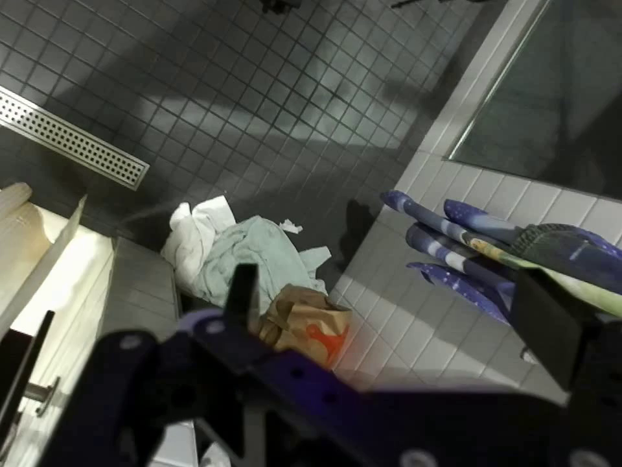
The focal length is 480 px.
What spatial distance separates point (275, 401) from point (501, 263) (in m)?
0.693

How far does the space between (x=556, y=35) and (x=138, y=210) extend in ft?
3.660

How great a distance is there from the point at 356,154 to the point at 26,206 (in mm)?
863

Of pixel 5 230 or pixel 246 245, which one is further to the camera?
pixel 246 245

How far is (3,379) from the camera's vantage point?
2.018 feet

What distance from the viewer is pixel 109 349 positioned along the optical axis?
0.334ft

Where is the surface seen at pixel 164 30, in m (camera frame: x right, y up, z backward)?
(-0.353, 0.488, -1.136)

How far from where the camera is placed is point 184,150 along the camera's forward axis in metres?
1.221

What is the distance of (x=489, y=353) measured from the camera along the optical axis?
33.58 inches

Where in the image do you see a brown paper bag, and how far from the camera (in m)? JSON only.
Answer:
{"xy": [308, 318], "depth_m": 1.096}

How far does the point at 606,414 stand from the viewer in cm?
8.2

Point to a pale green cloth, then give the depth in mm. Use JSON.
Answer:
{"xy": [252, 253], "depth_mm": 1279}

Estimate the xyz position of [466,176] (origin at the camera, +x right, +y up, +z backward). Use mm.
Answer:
(377, 139, -1158)

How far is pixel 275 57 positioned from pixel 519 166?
652 millimetres

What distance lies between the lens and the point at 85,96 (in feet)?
3.702

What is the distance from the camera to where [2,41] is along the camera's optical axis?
1.054m

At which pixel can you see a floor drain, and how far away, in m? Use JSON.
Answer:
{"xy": [15, 107], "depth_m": 1.098}

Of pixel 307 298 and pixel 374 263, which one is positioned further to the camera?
pixel 374 263

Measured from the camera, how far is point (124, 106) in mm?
1157
